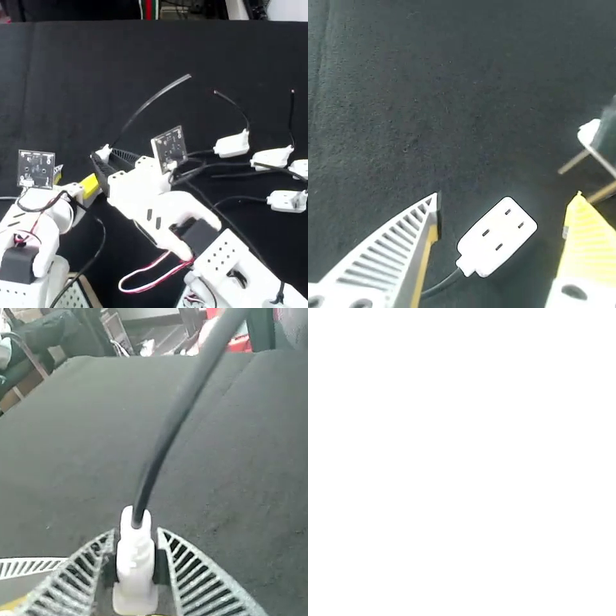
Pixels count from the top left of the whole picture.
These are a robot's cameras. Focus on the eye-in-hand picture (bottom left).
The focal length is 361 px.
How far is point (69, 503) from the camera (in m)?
0.400
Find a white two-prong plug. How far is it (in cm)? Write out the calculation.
Location: (133, 575)
Edge pixels: (116, 561), (154, 561)
Size in the image = 154 - 116 = 38 px
Physical size ≈ 1.2 cm
Depth = focal length × physical size / size in the image = 361 × 1.2 / 38 = 11.4 cm
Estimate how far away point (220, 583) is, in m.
0.103
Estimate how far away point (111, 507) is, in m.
0.368
